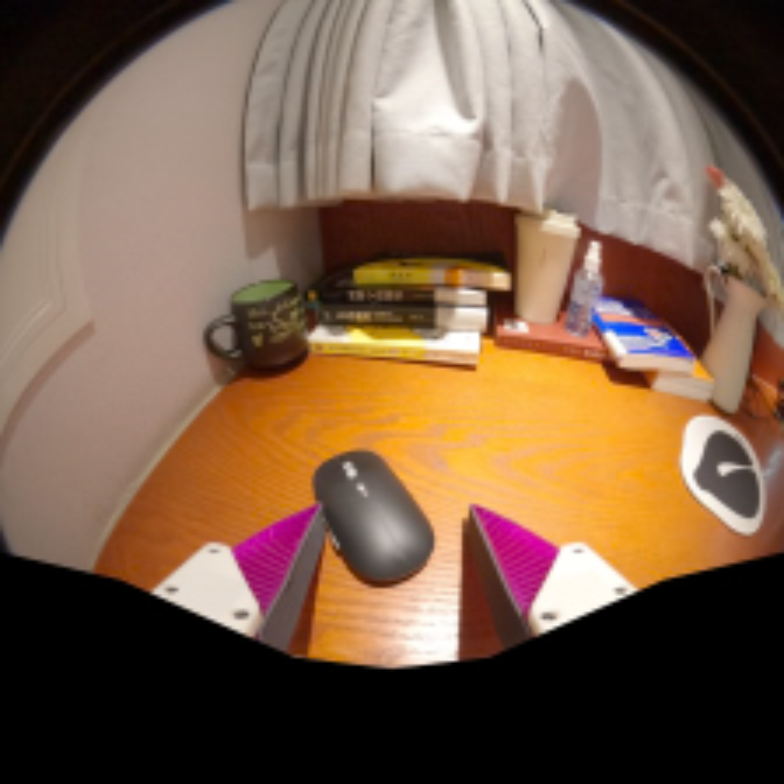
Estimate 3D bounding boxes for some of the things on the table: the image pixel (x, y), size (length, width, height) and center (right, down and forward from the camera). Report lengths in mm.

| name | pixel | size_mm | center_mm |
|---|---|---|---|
| black computer mouse | [379, 530] | [93, 55, 32] | [-14, 83, 188] |

